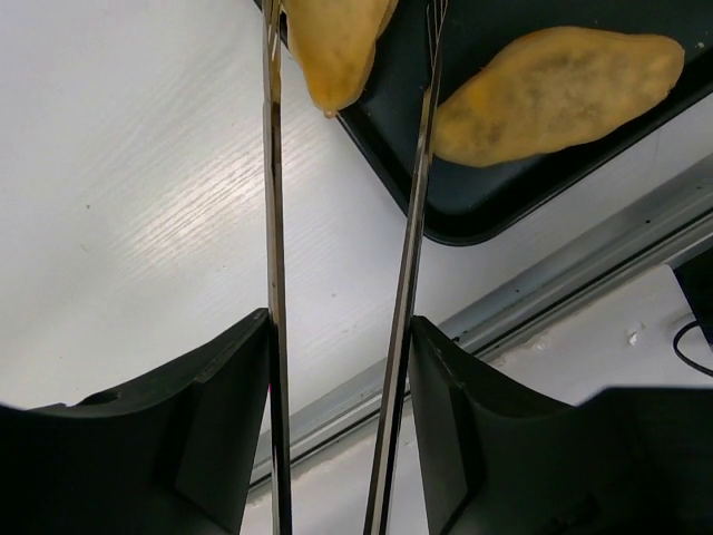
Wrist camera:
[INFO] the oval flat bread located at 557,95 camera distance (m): 0.23
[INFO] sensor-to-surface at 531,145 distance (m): 0.24
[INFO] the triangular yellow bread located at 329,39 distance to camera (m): 0.21
